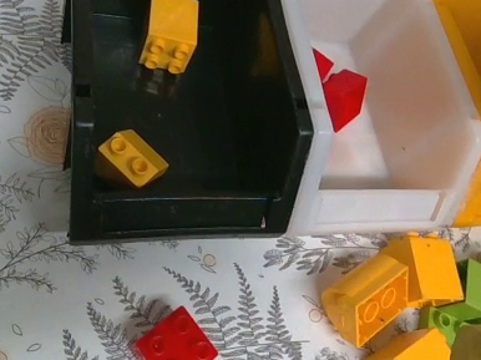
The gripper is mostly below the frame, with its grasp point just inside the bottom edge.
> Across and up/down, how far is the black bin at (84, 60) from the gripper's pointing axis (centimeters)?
5.6 cm left, 2.1 cm up
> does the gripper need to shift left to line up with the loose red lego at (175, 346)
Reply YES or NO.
YES
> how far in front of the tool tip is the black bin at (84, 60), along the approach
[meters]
0.155 m
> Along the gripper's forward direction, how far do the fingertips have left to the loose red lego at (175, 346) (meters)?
0.111 m
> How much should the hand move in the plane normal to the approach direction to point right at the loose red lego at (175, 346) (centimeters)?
1.5 cm left, 11.2 cm down
